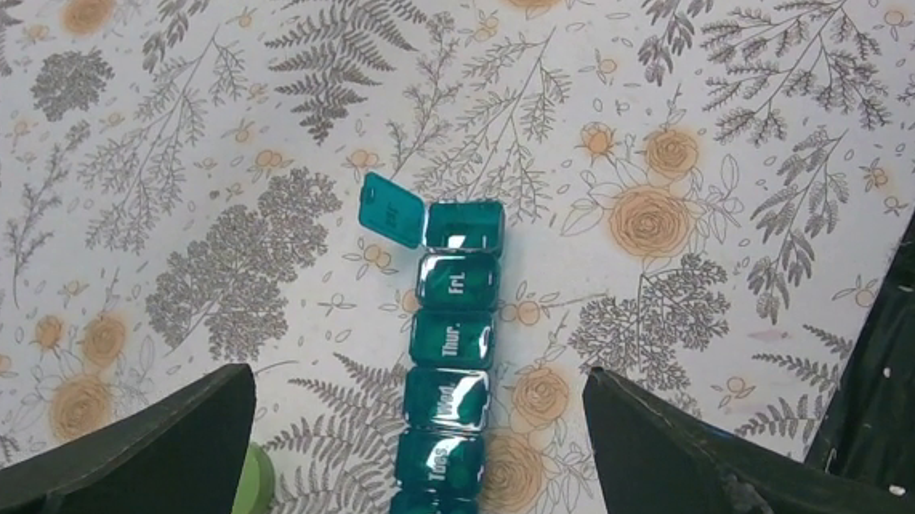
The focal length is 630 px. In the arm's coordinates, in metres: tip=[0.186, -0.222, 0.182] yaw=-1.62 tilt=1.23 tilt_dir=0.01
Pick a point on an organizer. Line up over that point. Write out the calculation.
Organizer: at (439, 461)
Going straight down, the gripper lands at: (473, 452)
Error right in the image ≈ -0.016 m
Error up in the image ≈ -0.005 m
Image right, in the arm's axes = (cos(yaw), sin(yaw)) = (cos(-1.62), sin(-1.62)) = (-0.049, -0.999)
Image up, in the arm's axes = (-sin(yaw), cos(yaw)) = (0.999, -0.049)
Move = error right · image right + error up · image up = -0.016 · (-0.049, -0.999) + (-0.005) · (0.999, -0.049) = (-0.004, 0.016) m
Target = tip + move = (0.186, -0.222) + (-0.004, 0.016) = (0.182, -0.206) m
Length of the move = √((-0.004)² + 0.016²) = 0.016 m
Lined up to begin with (within 0.02 m)? 0.016 < 0.02, so yes
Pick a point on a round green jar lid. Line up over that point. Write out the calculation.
Round green jar lid: at (253, 497)
Going straight down, the gripper lands at: (473, 452)
Error right in the image ≈ -0.107 m
Error up in the image ≈ -0.019 m
Image right, in the arm's axes = (cos(yaw), sin(yaw)) = (cos(-1.62), sin(-1.62)) = (-0.049, -0.999)
Image up, in the arm's axes = (-sin(yaw), cos(yaw)) = (0.999, -0.049)
Move = error right · image right + error up · image up = -0.107 · (-0.049, -0.999) + (-0.019) · (0.999, -0.049) = (-0.014, 0.108) m
Target = tip + move = (0.186, -0.222) + (-0.014, 0.108) = (0.172, -0.114) m
Length of the move = √((-0.014)² + 0.108²) = 0.109 m
Lined up to begin with (within 0.02 m)? 0.109 ≥ 0.02, so no
